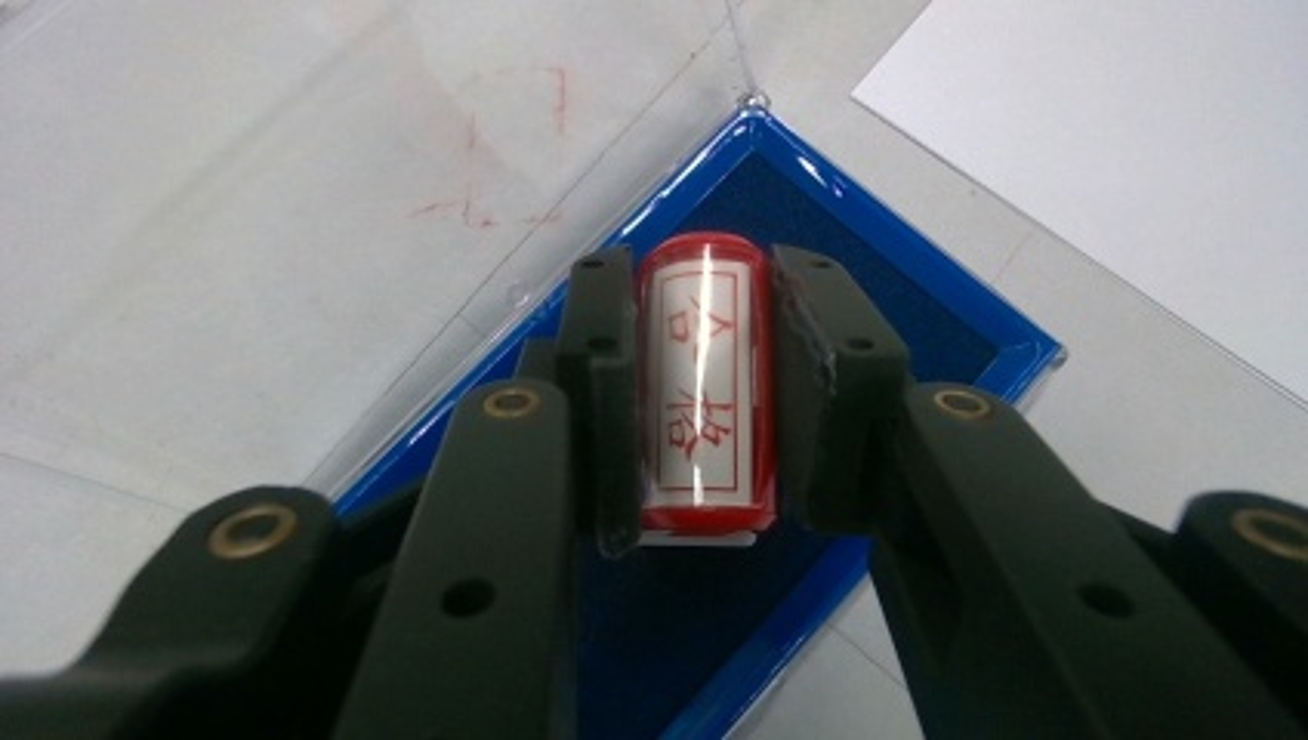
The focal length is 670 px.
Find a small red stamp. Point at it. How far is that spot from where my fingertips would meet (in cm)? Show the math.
Where the fingertips would meet: at (683, 341), depth ≈ 10.8 cm
Small red stamp: at (704, 377), depth ≈ 10.3 cm
Ahead = object depth - fingertip depth = 10.3 - 10.8 = -0.5 cm
Right of the fingertips ≈ 0.3 cm
Down from the fingertips ≈ 0.6 cm
Straight-line distance = √(ahead² + right² + down²) = √((-0.5)² + 0.3² + 0.6²) = 0.8 cm
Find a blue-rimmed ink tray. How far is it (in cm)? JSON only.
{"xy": [927, 331], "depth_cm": 13.5}
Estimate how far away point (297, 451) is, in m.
0.151
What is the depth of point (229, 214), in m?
0.166
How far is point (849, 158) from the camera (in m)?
0.161
